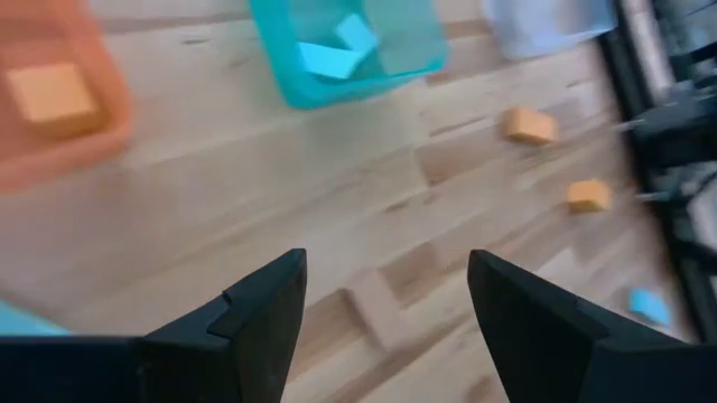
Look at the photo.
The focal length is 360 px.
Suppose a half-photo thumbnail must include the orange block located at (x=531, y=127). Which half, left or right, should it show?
right
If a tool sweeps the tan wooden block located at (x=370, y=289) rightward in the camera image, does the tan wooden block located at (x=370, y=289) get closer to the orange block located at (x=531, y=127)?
yes
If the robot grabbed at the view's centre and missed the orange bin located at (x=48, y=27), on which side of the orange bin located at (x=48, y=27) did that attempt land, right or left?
right
